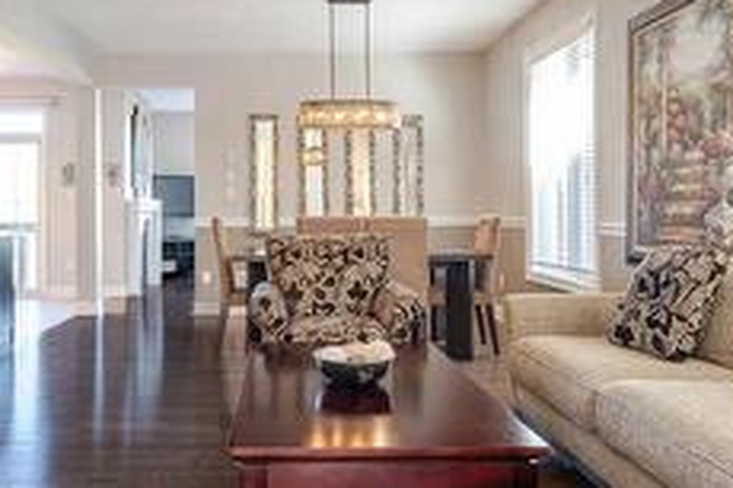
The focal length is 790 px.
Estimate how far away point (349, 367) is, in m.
2.44
